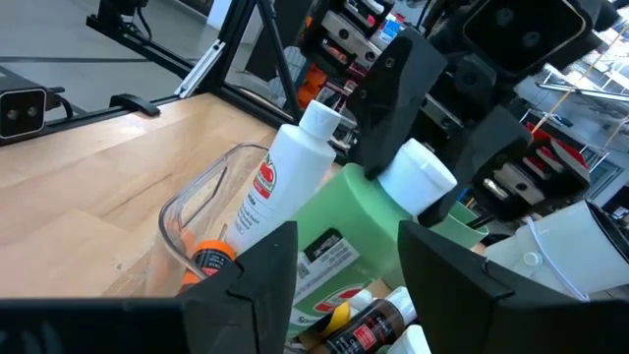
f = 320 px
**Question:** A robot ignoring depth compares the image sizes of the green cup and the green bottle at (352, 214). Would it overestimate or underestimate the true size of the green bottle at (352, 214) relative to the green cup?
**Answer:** Overestimate

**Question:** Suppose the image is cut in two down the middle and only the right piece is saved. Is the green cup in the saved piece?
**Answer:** Yes

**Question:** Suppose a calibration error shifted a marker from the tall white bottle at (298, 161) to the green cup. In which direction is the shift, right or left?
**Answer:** Right

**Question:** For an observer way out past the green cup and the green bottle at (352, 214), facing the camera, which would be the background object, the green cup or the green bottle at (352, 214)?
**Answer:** The green bottle

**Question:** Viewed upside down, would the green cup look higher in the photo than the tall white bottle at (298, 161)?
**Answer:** Yes

